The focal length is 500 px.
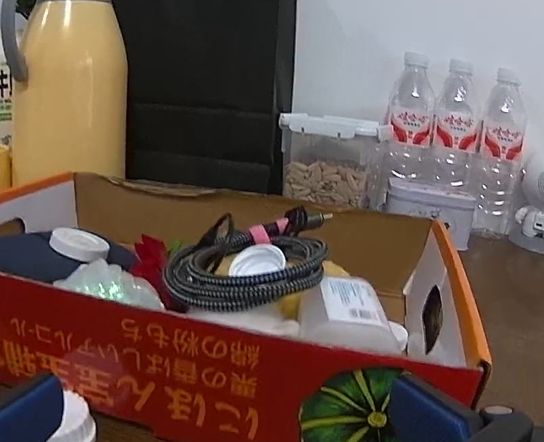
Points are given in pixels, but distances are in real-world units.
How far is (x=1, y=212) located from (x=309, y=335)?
0.888 ft

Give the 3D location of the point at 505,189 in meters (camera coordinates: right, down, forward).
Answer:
(0.308, -0.046, 0.611)

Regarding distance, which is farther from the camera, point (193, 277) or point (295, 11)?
point (295, 11)

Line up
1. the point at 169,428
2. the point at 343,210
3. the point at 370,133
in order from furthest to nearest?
the point at 370,133
the point at 343,210
the point at 169,428

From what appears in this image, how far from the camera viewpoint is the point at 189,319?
18.9cm

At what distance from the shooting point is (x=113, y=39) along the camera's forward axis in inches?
20.68

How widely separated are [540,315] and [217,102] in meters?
0.436

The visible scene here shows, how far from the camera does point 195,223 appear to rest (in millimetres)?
429

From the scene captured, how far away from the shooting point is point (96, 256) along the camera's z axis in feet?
1.019

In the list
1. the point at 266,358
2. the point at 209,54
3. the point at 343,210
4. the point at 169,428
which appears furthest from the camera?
the point at 209,54

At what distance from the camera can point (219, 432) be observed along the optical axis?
0.203m

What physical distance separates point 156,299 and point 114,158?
0.364 meters

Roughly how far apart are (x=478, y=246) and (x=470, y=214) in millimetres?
60

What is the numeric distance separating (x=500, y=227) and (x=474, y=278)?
0.191 metres

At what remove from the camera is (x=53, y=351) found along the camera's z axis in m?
0.212

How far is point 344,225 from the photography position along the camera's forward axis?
0.400 metres

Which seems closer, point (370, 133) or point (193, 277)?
point (193, 277)

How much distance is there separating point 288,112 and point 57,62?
0.301m

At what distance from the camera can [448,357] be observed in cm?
21.7

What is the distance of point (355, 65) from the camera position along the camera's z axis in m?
0.667

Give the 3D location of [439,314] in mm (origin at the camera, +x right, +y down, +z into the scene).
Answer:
(97, 52, 274)

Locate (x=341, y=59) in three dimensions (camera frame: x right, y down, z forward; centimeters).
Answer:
(9.9, -22.5, 66.8)

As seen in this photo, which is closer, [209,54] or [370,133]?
[370,133]
